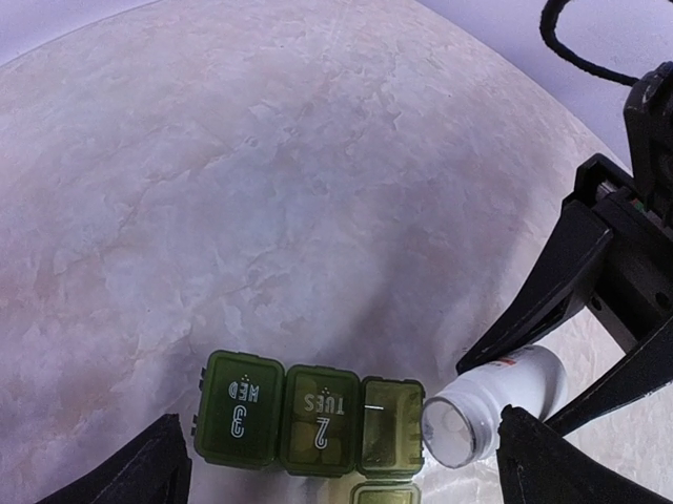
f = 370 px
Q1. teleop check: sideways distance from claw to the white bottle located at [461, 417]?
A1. right by 3.5 centimetres

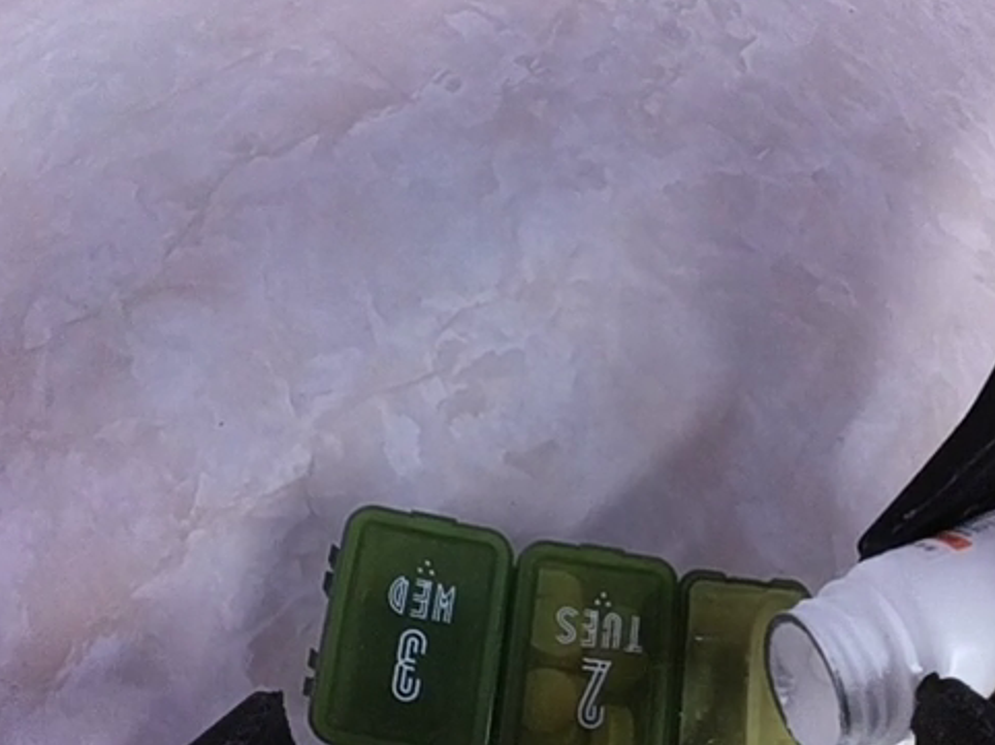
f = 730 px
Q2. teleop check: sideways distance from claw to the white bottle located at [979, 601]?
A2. right by 5.8 centimetres

